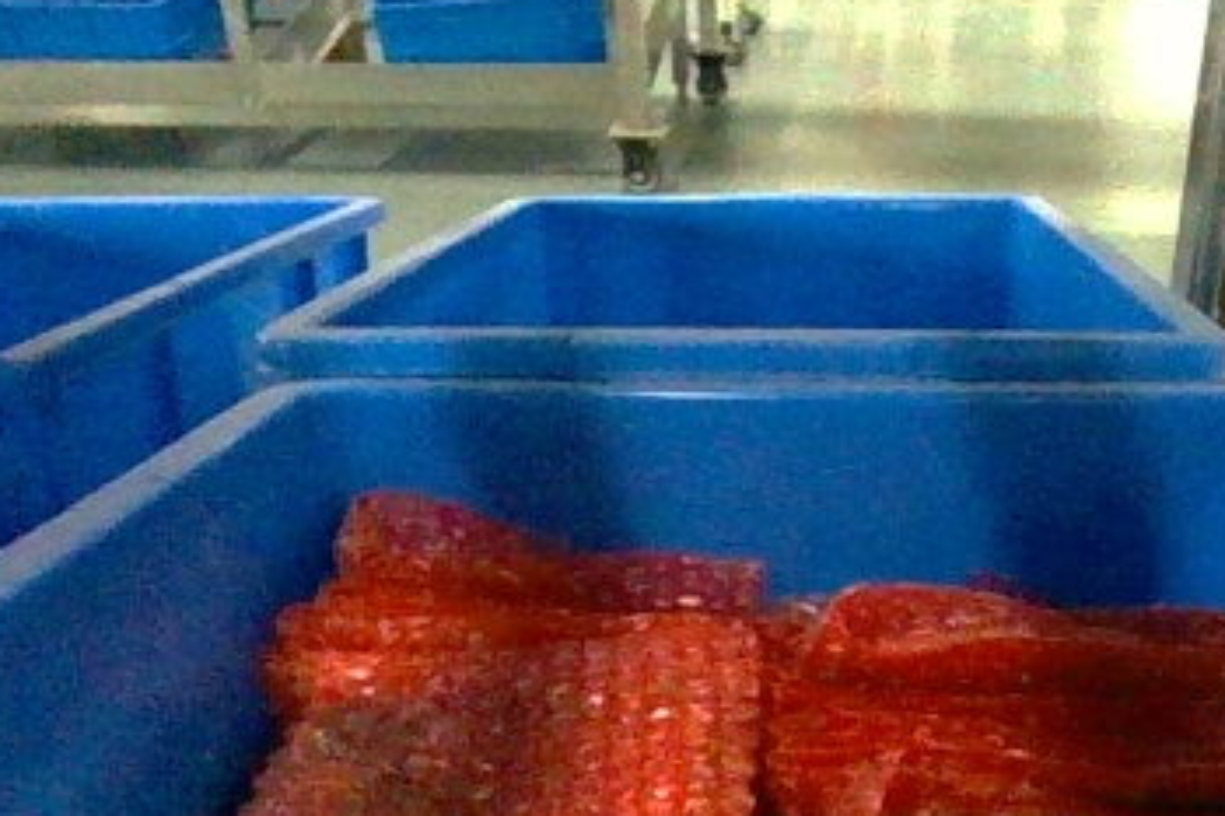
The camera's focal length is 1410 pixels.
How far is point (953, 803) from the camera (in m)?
0.39
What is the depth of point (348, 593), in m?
0.43
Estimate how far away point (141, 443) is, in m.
0.61
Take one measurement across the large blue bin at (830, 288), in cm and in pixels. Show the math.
Real size ≈ 35.0 cm
Edges: (348, 288), (1163, 288)
Size in the image = 1163 - 348 = 815 px
